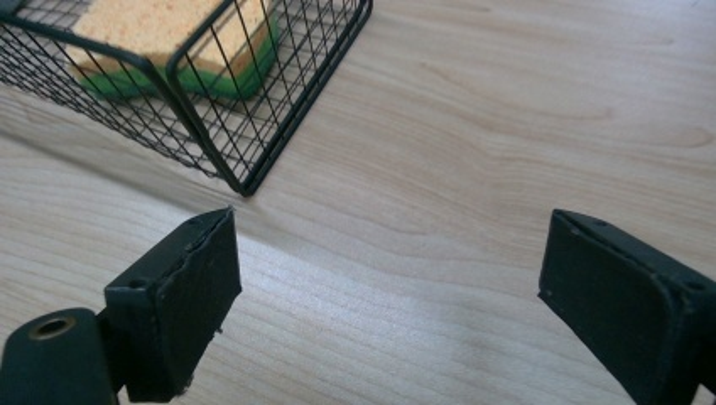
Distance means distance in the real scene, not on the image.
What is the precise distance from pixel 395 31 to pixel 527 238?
0.14 metres

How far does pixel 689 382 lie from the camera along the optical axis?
6.2 centimetres

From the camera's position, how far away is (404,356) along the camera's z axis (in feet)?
0.44

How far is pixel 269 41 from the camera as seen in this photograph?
195 millimetres

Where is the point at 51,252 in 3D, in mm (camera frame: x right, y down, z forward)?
(-138, 23, 164)

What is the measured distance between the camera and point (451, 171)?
16.8cm

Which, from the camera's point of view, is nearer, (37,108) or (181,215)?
(181,215)

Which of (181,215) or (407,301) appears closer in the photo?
(407,301)

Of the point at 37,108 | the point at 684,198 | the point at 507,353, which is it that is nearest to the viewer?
the point at 507,353

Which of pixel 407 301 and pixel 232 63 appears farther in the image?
pixel 232 63

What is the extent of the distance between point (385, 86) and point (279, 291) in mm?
117

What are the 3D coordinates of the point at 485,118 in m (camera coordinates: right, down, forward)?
(0.063, -0.041, 0.181)

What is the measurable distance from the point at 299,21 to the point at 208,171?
113mm

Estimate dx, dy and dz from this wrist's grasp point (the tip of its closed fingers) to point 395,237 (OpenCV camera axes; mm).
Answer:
(7, 8, 43)

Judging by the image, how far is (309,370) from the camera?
0.13 meters

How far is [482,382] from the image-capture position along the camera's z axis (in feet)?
0.42

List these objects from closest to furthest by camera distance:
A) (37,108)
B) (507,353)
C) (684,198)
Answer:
(507,353), (684,198), (37,108)

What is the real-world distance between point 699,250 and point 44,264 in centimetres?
27.5

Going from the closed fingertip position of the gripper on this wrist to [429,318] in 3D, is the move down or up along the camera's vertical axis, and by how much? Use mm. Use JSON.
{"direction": "down", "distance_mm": 38}

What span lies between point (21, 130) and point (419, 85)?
218 mm

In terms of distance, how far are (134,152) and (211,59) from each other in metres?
0.06

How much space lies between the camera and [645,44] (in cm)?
19.8

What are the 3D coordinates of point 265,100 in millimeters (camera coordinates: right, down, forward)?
(-49, -54, 195)

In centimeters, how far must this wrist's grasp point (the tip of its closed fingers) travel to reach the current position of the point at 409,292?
4.5

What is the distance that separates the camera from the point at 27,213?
0.17 meters

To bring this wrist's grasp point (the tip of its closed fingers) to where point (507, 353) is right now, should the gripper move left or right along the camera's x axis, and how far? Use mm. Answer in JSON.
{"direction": "right", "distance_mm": 46}

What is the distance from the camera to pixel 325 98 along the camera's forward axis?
19.4 centimetres
